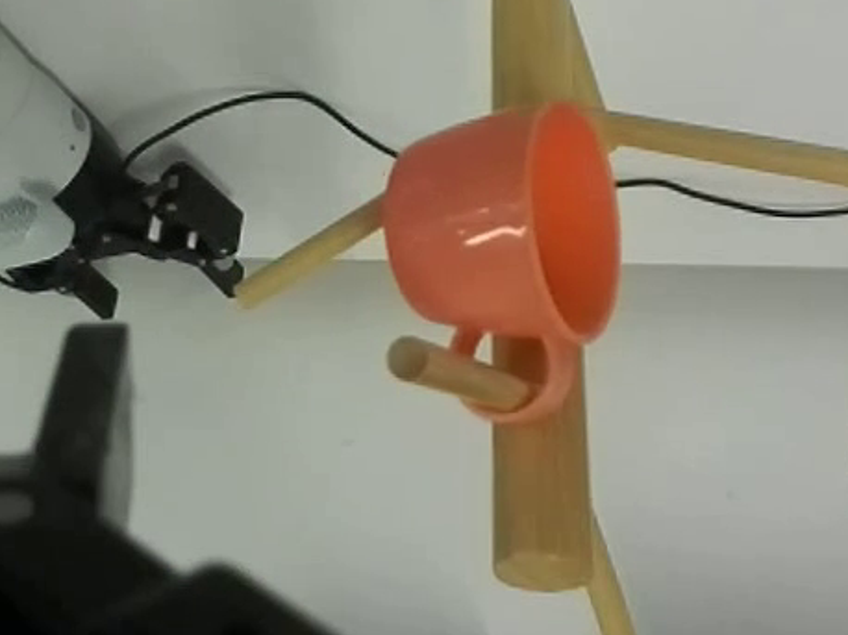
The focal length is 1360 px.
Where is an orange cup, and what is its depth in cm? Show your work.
Position in the image: (497, 187)
Endpoints: (477, 118), (543, 415)
Apparent size = √((543 − 477)² + (415 − 118)²) = 304 px
Real size ≈ 6.9 cm
Distance = focal length × real size / apparent size = 1360 × 6.9 / 304 = 30.9 cm
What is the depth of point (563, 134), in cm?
31.8
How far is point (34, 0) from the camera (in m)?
0.657
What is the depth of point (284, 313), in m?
0.826
